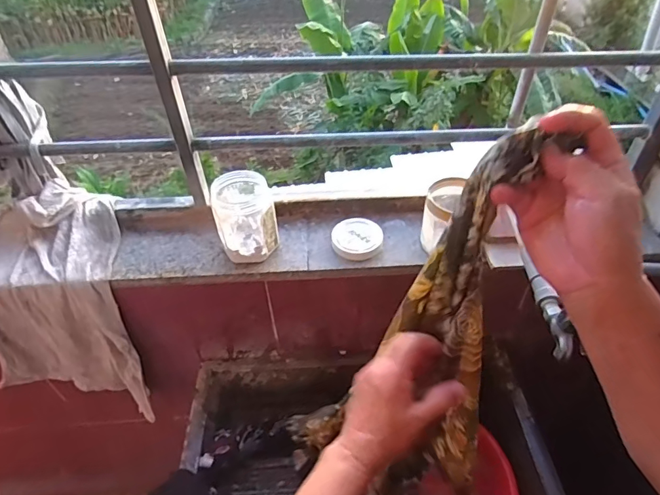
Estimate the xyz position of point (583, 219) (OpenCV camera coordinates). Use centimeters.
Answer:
(16.0, -1.7, 27.0)

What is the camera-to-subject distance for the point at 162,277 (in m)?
0.714

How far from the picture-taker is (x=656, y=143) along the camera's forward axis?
75.7 centimetres

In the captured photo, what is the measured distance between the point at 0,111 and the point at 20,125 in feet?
0.101

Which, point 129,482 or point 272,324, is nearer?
point 272,324

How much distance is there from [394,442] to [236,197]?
48.4 cm

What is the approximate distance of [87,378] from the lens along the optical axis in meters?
0.868

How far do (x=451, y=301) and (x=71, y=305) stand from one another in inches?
25.10

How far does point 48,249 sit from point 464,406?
689 millimetres

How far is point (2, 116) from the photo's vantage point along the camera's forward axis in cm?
69.3

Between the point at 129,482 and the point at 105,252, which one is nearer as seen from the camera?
the point at 105,252

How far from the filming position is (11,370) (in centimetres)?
82.4

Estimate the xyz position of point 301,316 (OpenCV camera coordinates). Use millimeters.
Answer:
(-49, 126, 823)

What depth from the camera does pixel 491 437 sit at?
0.810 m

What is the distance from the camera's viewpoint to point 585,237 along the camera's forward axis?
0.271 meters

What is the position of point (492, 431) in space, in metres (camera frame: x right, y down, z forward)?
(0.307, 0.345, 0.822)

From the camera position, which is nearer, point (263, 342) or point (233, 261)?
point (233, 261)

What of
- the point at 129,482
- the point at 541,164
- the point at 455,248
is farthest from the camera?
the point at 129,482

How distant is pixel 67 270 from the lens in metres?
0.722

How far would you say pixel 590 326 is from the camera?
0.964ft

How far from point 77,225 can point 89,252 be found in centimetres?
5.9

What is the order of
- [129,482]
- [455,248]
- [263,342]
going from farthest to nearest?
1. [129,482]
2. [263,342]
3. [455,248]

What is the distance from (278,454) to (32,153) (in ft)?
2.119
